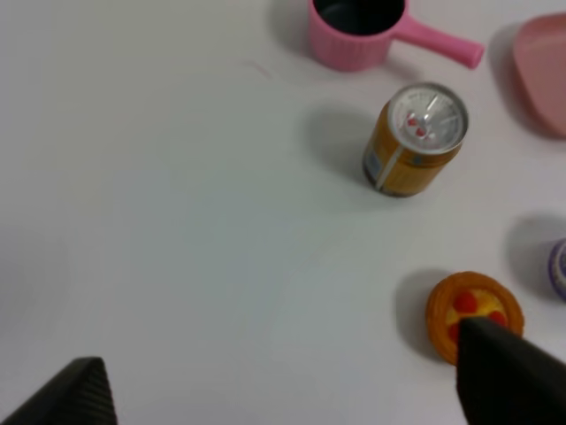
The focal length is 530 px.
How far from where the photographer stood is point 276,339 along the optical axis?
0.43 metres

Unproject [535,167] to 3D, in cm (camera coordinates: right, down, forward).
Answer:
(22.1, -4.3, 48.3)

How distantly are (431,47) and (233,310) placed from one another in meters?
0.27

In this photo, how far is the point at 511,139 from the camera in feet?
1.62

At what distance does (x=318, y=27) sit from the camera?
47.4cm

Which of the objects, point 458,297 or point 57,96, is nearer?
point 458,297

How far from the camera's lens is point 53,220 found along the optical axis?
460 mm

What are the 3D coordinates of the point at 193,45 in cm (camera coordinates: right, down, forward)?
(-9.2, -16.5, 52.3)

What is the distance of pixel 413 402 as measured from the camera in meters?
0.42

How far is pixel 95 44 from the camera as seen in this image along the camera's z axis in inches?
20.47

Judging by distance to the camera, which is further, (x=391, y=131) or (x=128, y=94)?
(x=128, y=94)

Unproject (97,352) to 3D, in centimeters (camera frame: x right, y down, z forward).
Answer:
(-14.9, 10.8, 42.5)

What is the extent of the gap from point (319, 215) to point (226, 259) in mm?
89

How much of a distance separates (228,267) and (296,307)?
0.216 ft

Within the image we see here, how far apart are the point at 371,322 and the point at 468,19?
0.32 metres

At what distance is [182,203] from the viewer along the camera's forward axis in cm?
46.7

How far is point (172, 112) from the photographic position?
497 millimetres

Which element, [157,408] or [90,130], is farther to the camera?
[90,130]

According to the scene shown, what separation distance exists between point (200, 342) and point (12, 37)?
347 millimetres

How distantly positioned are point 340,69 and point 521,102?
17.1 centimetres

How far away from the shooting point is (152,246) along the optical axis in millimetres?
454
